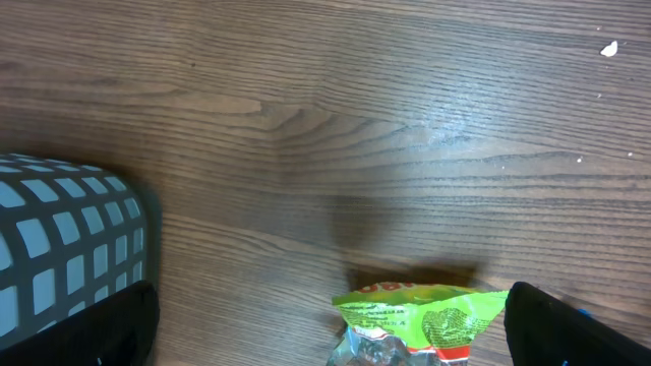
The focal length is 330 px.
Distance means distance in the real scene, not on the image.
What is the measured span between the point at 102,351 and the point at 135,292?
15 millimetres

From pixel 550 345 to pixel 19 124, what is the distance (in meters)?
0.465

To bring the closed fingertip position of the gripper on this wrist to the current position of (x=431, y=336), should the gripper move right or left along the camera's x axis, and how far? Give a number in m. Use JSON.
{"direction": "right", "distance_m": 0.082}

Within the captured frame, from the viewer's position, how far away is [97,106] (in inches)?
12.81

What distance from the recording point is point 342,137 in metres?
0.299

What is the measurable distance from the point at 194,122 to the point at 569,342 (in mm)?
317

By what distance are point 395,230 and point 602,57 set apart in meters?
0.219

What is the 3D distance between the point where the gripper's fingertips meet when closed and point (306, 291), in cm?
24.1

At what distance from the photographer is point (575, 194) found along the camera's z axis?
280 millimetres

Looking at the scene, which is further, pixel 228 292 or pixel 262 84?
pixel 228 292

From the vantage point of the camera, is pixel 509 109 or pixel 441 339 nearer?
pixel 441 339

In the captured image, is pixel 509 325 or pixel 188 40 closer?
pixel 509 325

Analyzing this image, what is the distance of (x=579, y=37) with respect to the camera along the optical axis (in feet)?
0.863

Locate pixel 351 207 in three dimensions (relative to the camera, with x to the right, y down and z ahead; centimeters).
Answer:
(2.2, 2.2, 30.7)

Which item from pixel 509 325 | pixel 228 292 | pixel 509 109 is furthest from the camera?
pixel 228 292

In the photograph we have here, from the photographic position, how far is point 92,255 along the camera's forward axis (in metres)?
0.224

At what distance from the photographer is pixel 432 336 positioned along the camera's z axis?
0.255 meters

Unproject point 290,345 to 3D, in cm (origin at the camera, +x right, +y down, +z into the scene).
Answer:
(-3.8, 16.5, 33.6)

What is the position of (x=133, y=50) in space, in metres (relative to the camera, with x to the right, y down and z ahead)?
(-0.185, -0.127, 0.312)

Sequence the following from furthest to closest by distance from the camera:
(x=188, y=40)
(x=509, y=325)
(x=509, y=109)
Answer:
(x=188, y=40)
(x=509, y=109)
(x=509, y=325)

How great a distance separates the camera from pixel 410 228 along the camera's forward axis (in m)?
0.303

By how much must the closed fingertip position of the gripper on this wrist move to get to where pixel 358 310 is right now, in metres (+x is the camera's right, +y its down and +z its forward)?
(0.025, 0.065, 0.162)

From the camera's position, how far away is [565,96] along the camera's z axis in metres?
0.271

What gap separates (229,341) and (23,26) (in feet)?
1.233

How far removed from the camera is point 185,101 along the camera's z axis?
313 mm

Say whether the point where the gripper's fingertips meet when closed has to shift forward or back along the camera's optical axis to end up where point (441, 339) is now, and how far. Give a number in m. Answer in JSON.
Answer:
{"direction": "forward", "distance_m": 0.161}

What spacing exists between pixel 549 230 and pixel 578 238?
0.025 m
